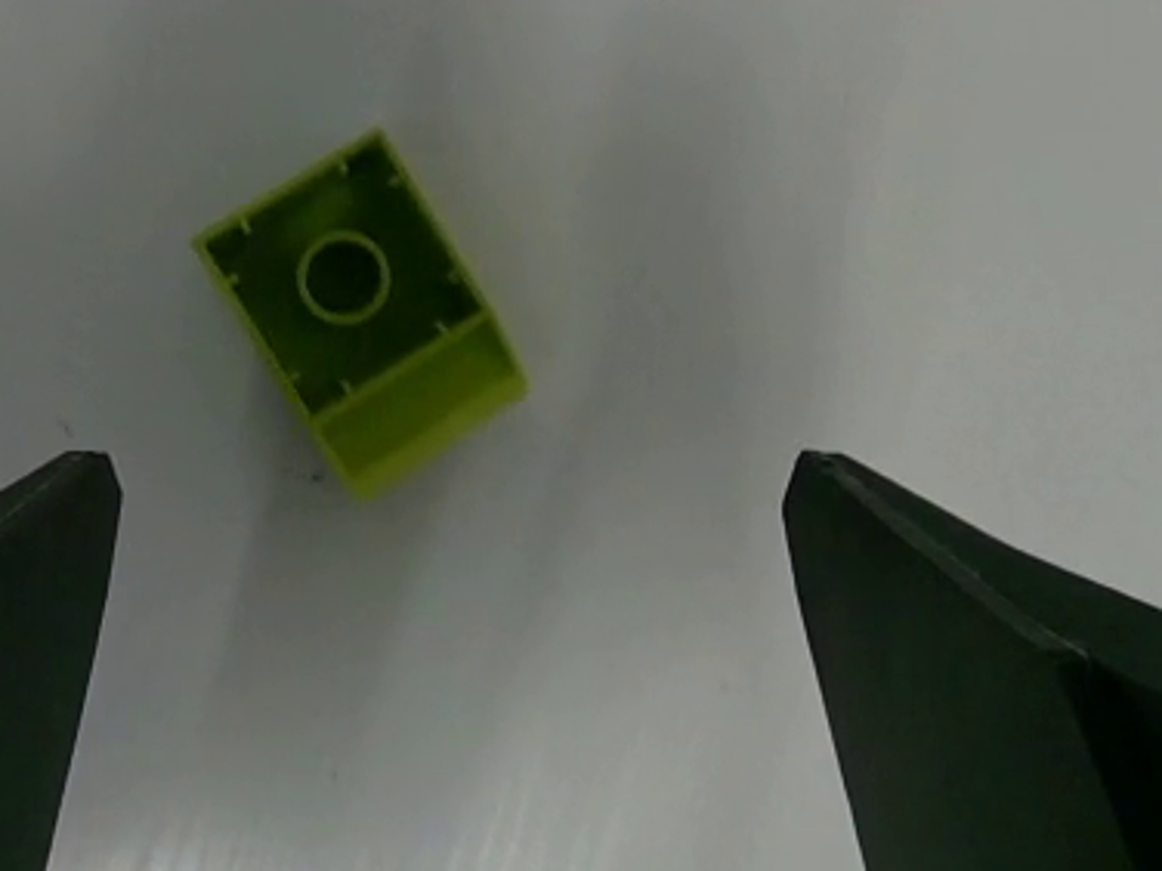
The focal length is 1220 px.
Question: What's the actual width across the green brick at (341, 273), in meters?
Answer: 0.030 m

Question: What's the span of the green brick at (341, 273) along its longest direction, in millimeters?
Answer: 45 mm

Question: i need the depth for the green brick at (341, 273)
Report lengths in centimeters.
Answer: 17.5 cm

